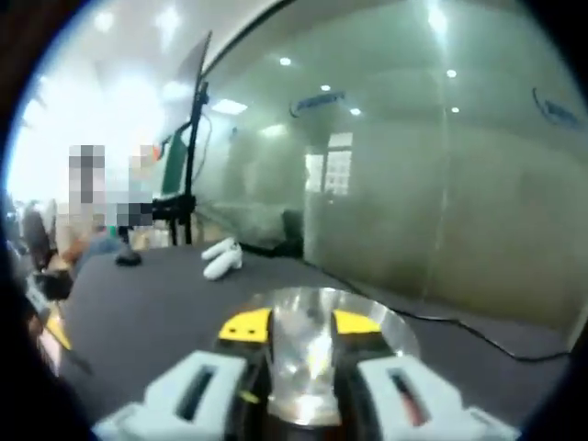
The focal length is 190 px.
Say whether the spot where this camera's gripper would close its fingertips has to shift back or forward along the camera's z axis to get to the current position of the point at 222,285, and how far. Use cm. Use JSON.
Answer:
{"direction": "forward", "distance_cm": 27.4}

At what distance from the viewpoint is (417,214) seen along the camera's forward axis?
15.12 inches

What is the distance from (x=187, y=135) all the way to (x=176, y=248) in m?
0.509

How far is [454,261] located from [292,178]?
0.552m

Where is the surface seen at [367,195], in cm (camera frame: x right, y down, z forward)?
(16.8, -7.0, 47.7)

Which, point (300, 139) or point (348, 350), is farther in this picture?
point (300, 139)

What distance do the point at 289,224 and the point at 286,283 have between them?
0.927 feet

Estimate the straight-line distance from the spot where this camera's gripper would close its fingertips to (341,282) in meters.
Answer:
0.368

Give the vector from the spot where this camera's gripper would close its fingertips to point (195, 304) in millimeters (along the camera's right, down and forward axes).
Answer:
(-217, 103, 180)

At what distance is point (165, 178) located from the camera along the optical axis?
0.600 metres

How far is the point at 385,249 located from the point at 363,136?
0.984ft

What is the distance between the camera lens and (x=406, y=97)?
351 millimetres

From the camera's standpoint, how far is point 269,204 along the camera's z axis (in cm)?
76.1

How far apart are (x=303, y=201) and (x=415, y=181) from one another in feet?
1.190

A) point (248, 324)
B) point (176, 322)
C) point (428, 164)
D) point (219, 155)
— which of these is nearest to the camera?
point (248, 324)

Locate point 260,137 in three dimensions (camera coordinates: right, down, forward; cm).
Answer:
(-17.8, -36.6, 76.0)

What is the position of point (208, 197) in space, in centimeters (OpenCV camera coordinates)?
(-66.2, -17.3, 124.2)

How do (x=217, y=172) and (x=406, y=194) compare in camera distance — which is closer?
(x=406, y=194)

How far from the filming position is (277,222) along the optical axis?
2.426 feet

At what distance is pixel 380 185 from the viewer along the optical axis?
44.4 cm

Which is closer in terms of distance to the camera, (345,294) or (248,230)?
(345,294)

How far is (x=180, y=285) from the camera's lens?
362 mm

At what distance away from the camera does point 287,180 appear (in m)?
0.678

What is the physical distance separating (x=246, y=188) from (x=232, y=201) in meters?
0.161

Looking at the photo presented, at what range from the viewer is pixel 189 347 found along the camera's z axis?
200 millimetres

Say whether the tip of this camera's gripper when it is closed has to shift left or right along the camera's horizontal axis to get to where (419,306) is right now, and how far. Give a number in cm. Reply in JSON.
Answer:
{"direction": "right", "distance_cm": 24.9}

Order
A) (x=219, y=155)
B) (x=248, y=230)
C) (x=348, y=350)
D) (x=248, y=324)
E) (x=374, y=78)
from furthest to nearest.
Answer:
(x=219, y=155), (x=248, y=230), (x=374, y=78), (x=248, y=324), (x=348, y=350)
